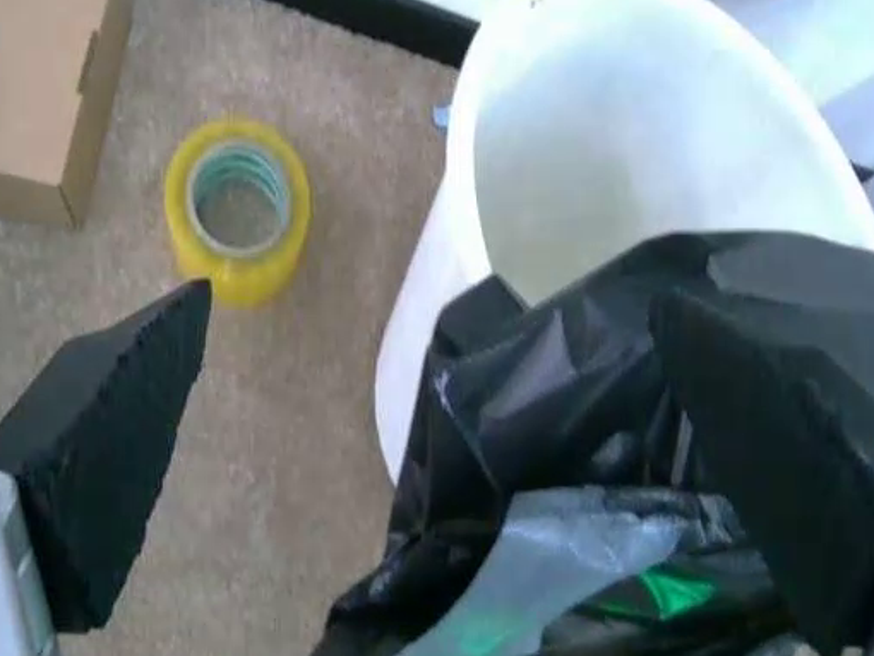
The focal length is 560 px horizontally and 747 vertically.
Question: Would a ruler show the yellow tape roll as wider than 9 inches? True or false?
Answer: False.

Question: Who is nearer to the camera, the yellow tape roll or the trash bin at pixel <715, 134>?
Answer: The trash bin.

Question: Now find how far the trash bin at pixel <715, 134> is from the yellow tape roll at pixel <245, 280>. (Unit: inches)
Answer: 13.5 inches.

